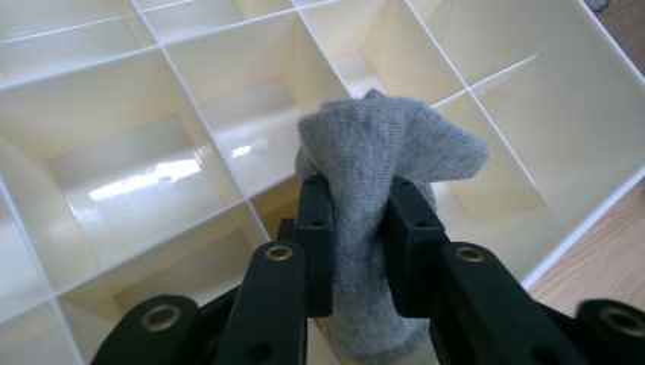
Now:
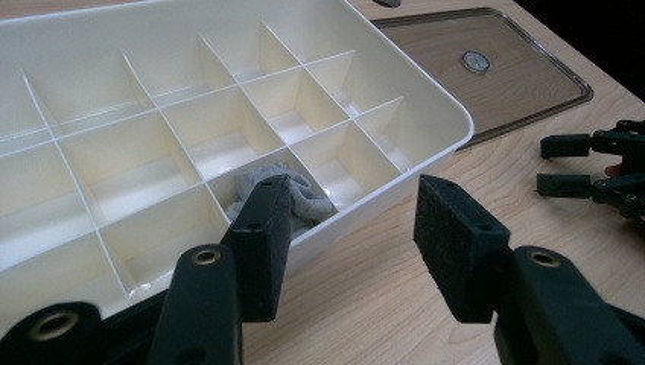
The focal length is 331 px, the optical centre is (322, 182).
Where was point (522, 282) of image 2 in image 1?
on the gripper
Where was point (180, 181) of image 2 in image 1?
[192, 161]
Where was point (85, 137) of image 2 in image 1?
[22, 92]
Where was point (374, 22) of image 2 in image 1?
out of view
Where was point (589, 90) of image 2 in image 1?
out of view
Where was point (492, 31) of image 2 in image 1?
out of view
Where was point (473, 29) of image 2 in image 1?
out of view
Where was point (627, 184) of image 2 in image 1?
out of view
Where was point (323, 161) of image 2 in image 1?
hidden
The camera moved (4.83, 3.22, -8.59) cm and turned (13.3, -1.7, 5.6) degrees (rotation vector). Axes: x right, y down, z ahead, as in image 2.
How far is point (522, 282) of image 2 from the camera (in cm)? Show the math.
In image 1: it moves with the camera, so can't triangulate
Depth by eye ≈ 6.2 cm
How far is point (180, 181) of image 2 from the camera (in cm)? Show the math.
In image 1: (192, 161)
Lens distortion: small
Corrected for the turn = (192, 161) rotated by (-13.3, 1.7, -5.6) degrees = (204, 251)
Parallax in y = 251 - 181 = 70 px
Pixels from centre = 251 - 182 = 69 px
Depth = (focal length × move down - pixels from centre × move ahead) / parallax = (331 × 3.22 - 69 × (-8.59)) / 70 = (1065.82 - (-592.71)) / 70 = 1658.53 / 70 = 23.7 cm
